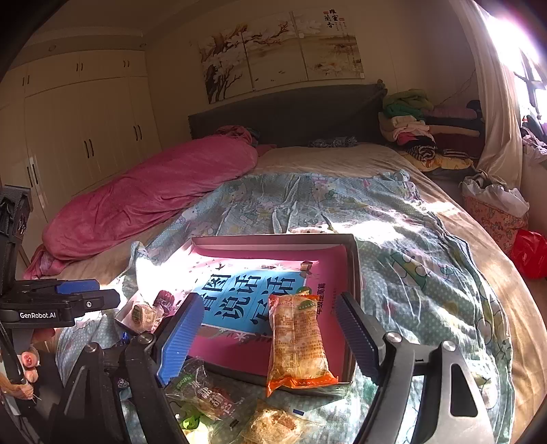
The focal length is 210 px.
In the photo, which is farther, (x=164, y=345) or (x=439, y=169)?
(x=439, y=169)

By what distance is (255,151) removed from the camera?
45.53 inches

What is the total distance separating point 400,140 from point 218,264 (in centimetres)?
155.0

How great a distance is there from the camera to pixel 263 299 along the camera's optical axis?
0.859 feet

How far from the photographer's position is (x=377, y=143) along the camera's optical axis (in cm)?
159.0

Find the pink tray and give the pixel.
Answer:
[354, 273]

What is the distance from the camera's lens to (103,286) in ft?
1.139

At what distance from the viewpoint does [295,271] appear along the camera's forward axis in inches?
11.74

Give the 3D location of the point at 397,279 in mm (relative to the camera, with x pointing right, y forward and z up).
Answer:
(163, 233, -53)

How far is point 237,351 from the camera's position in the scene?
198 mm

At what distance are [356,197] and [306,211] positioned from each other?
154 millimetres

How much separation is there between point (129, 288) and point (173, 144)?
8.976 feet

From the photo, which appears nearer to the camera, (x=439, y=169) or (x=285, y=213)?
(x=285, y=213)

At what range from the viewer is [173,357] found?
0.070m

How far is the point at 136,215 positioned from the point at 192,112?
225.0 centimetres

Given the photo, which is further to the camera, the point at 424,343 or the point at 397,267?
the point at 397,267

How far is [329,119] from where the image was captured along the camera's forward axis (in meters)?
1.677

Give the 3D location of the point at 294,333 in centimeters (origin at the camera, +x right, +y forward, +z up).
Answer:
(1.8, 15.0, -7.3)
